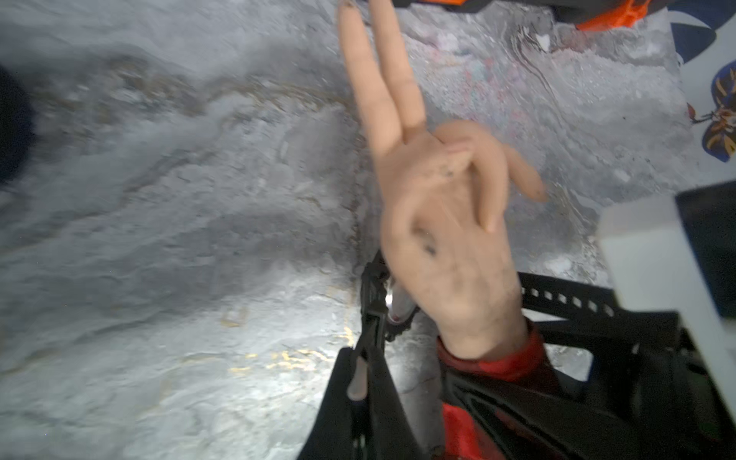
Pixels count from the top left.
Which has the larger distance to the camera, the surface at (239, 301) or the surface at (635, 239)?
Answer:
I'd go with the surface at (239, 301).
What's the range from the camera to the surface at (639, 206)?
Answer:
8.9 cm, roughly.
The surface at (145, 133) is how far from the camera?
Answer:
Its depth is about 14.2 cm.
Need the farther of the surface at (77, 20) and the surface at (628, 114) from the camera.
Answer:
It would be the surface at (628, 114).
